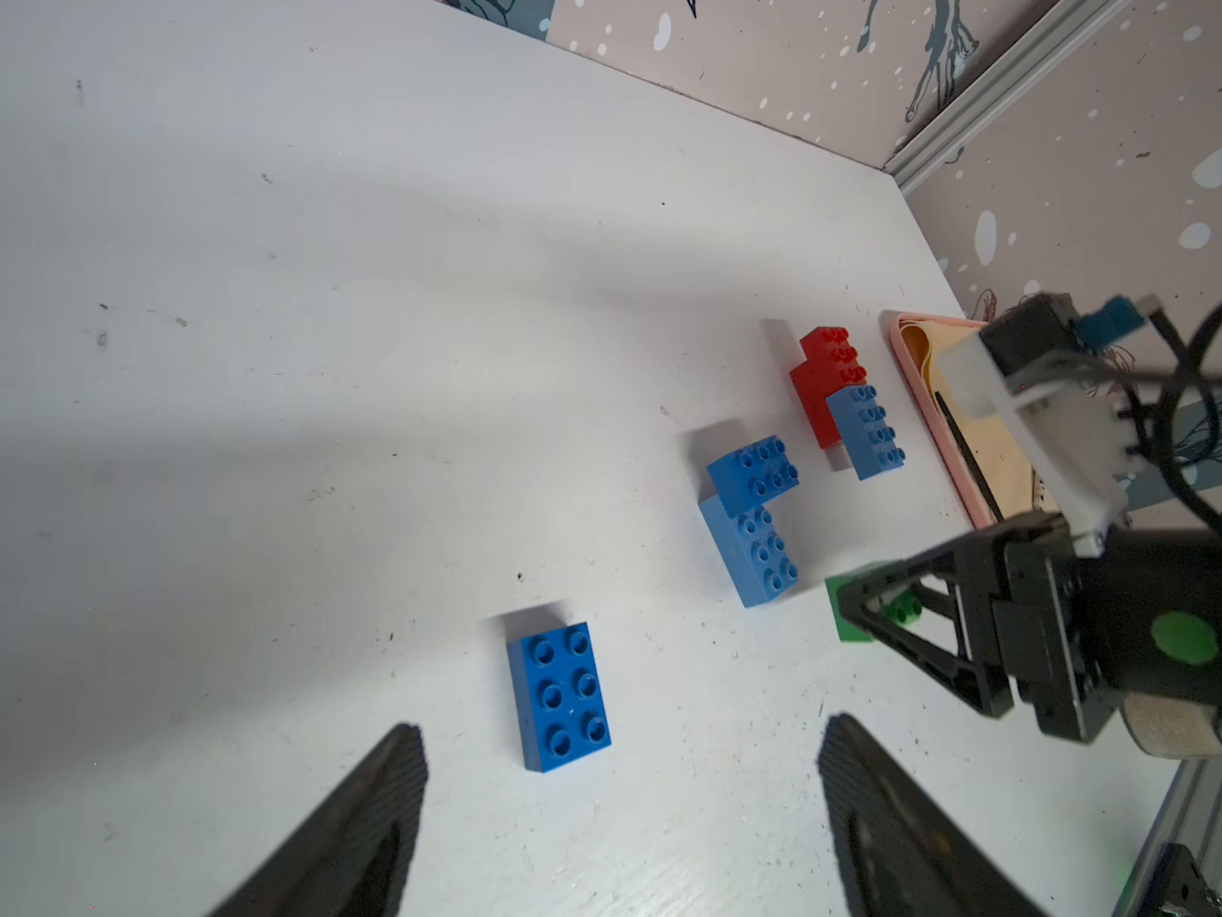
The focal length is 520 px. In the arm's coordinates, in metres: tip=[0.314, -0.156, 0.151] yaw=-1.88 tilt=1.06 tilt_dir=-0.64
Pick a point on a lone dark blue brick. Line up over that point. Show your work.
Lone dark blue brick: at (559, 696)
Spot straight below the gripper: (440, 746)
Gap right in the image ≈ 0.040 m
Gap up in the image ≈ 0.017 m
Image right, in the arm's axes = (cos(yaw), sin(yaw)) = (cos(-1.88), sin(-1.88)) = (-0.304, -0.953)
Image up, in the arm's axes = (-sin(yaw), cos(yaw)) = (0.953, -0.304)
Move = gap right × image right + gap up × image up = 0.040 × (-0.304, -0.953) + 0.017 × (0.953, -0.304) = (0.004, -0.043) m
New position = tip + move = (0.314, -0.156) + (0.004, -0.043) = (0.318, -0.199) m
Length of the move = √(0.004² + (-0.043)²) = 0.043 m
Lined up to begin with (within 0.02 m)? 0.043 ≥ 0.02, so no
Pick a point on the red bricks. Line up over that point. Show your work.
Red bricks: at (825, 372)
Spot straight below the gripper: (440, 746)
Gap right in the image ≈ 0.240 m
Gap up in the image ≈ 0.233 m
Image right, in the arm's axes = (cos(yaw), sin(yaw)) = (cos(-1.88), sin(-1.88)) = (-0.304, -0.953)
Image up, in the arm's axes = (-sin(yaw), cos(yaw)) = (0.953, -0.304)
Move = gap right × image right + gap up × image up = 0.240 × (-0.304, -0.953) + 0.233 × (0.953, -0.304) = (0.149, -0.300) m
New position = tip + move = (0.314, -0.156) + (0.149, -0.300) = (0.463, -0.456) m
Length of the move = √(0.149² + (-0.300)²) = 0.335 m
Lined up to begin with (within 0.02 m)? 0.335 ≥ 0.02, so no
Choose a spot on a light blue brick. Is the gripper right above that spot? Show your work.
Light blue brick: at (758, 555)
Spot straight below the gripper: (440, 746)
Gap right in the image ≈ 0.154 m
Gap up in the image ≈ 0.089 m
Image right, in the arm's axes = (cos(yaw), sin(yaw)) = (cos(-1.88), sin(-1.88)) = (-0.304, -0.953)
Image up, in the arm's axes = (-sin(yaw), cos(yaw)) = (0.953, -0.304)
Move = gap right × image right + gap up × image up = 0.154 × (-0.304, -0.953) + 0.089 × (0.953, -0.304) = (0.038, -0.174) m
New position = tip + move = (0.314, -0.156) + (0.038, -0.174) = (0.352, -0.330) m
Length of the move = √(0.038² + (-0.174)²) = 0.178 m
Lined up (within 0.02 m)? 0.178 ≥ 0.02, so no
